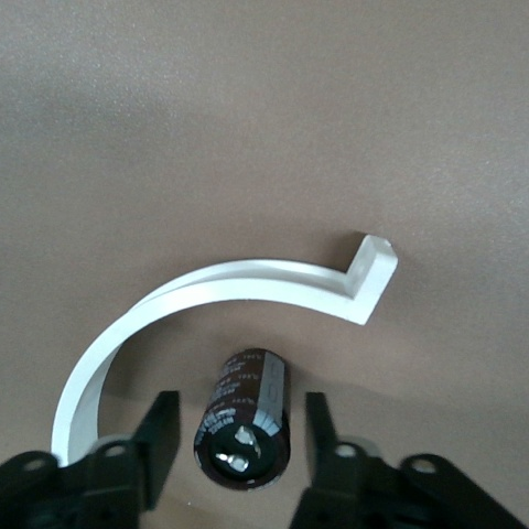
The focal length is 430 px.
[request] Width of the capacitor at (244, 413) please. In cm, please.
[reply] ~2.6 cm
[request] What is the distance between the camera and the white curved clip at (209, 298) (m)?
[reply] ~0.136 m
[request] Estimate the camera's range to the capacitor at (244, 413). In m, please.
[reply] ~0.123 m
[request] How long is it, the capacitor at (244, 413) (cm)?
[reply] ~4.7 cm
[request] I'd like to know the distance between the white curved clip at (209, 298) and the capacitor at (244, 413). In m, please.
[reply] ~0.037 m
